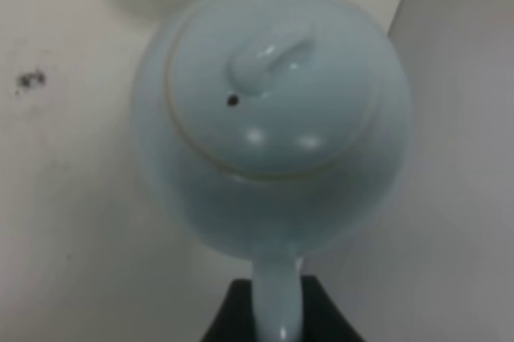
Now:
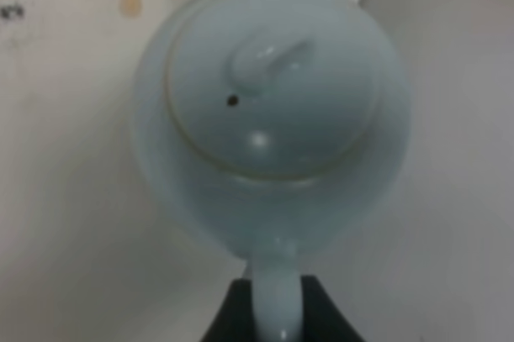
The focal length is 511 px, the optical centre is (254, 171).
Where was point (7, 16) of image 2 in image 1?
[27, 84]
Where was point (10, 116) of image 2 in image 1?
[33, 185]
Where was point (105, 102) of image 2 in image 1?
[130, 161]
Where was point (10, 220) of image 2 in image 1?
[35, 293]
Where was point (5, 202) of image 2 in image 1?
[30, 274]
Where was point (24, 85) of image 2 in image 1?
[47, 152]
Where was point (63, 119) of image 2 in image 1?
[87, 183]
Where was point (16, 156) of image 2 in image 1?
[40, 226]
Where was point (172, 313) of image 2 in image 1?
out of view
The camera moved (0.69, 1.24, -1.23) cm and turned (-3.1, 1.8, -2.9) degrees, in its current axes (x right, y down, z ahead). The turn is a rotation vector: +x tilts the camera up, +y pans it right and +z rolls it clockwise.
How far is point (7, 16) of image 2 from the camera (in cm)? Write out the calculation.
Match in image 1: (27, 84)
Lens distortion: small
Corrected for the turn = (27, 84) rotated by (3.1, -1.8, 2.9) degrees = (10, 42)
Shift in y = 42 - 16 = 26 px
Pixels from centre = 42 - 171 = -129 px
Depth = (focal length * move down - pixels from centre * move ahead) / shift = (511 * 1.24 - (-129) * (-1.23)) / 26 = (633.64 - 158.67) / 26 = 474.97 / 26 = 18.3 cm
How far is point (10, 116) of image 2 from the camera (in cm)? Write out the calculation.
Match in image 1: (33, 185)
Lens distortion: small
Corrected for the turn = (33, 185) rotated by (3.1, -1.8, 2.9) degrees = (14, 146)
Shift in y = 146 - 116 = 30 px
Pixels from centre = 146 - 171 = -25 px
Depth = (focal length * move down - pixels from centre * move ahead) / shift = (511 * 1.24 - (-25) * (-1.23)) / 30 = (633.64 - 30.75) / 30 = 602.89 / 30 = 20.1 cm
